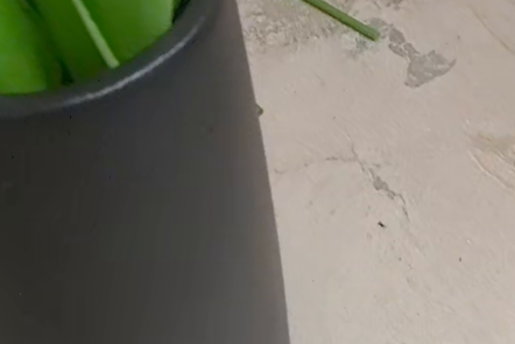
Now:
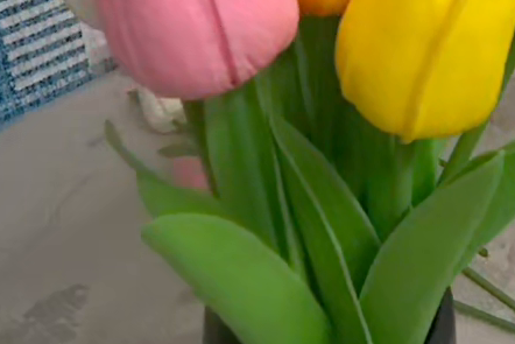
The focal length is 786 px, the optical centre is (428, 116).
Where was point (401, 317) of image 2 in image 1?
out of view
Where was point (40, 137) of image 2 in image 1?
out of view
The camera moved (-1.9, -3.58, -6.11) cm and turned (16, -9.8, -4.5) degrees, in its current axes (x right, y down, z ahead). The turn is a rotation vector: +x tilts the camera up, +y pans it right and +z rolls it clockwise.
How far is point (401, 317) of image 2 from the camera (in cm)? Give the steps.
Match in image 1: out of view, so can't triangulate
Estimated depth ≈ 19.0 cm
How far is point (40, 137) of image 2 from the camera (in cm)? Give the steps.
Match in image 1: out of view, so can't triangulate
Estimated depth ≈ 62.3 cm
